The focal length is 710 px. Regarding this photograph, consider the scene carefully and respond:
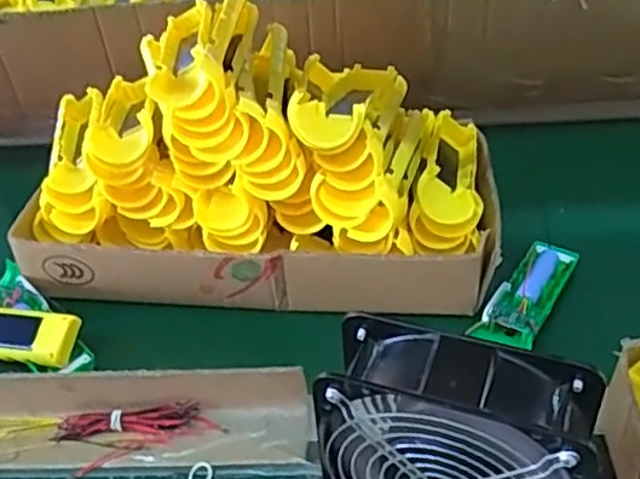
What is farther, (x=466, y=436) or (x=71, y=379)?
(x=71, y=379)

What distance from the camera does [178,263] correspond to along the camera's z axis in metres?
0.611

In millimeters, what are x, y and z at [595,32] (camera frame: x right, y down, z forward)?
(321, -242, 817)

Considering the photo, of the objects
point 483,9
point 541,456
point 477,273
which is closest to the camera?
point 541,456

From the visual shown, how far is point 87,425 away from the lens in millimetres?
533

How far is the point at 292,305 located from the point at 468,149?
0.236 meters

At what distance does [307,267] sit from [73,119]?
0.334m

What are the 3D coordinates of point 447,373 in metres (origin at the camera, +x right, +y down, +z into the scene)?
(0.068, 0.071, 0.377)

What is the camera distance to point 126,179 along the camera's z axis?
618 millimetres

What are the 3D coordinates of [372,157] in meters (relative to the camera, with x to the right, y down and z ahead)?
(0.041, -0.065, 0.561)

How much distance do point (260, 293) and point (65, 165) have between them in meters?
0.227

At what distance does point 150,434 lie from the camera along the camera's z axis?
0.532 meters

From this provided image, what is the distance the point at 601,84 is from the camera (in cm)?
85.1

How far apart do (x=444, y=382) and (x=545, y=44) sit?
23.13 inches

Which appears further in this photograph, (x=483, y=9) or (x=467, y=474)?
(x=483, y=9)

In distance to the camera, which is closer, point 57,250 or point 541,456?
point 541,456

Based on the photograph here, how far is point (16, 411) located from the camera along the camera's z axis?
552 mm

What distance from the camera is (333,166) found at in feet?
1.877

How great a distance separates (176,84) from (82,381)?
242mm

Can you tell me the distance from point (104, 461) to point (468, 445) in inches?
11.18

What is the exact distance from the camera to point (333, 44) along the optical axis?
83.6cm

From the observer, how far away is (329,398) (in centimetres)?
38.7

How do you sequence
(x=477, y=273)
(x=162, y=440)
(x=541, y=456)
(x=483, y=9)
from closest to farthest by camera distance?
(x=541, y=456), (x=162, y=440), (x=477, y=273), (x=483, y=9)
